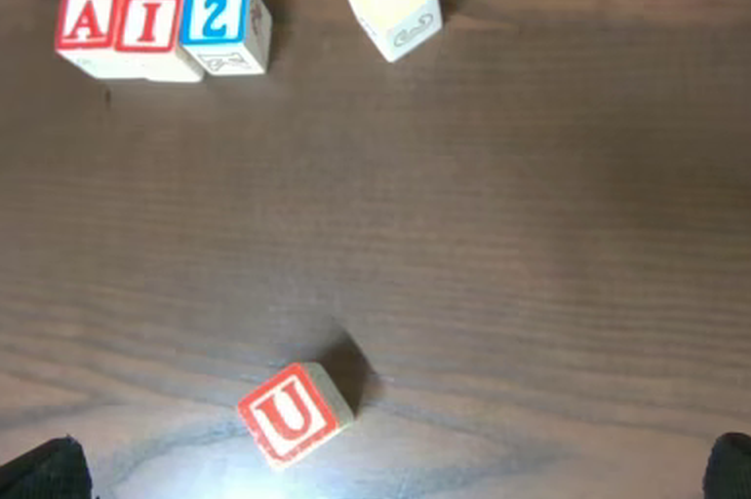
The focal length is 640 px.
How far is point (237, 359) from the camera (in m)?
0.278
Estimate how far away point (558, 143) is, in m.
0.269
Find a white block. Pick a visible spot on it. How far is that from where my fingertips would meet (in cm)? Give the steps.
Where the fingertips would meet: at (386, 486), depth ≈ 9.5 cm
White block: at (227, 24), depth ≈ 27.0 cm
Forward = object depth - fingertip depth = 27.0 - 9.5 = 17.5 cm
Right of the fingertips ≈ -6.9 cm
Down from the fingertips ≈ -13.3 cm
Distance = √(forward² + right² + down²) = √(17.5² + (-6.9)² + (-13.3)²) = 23.0 cm
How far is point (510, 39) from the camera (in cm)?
28.0
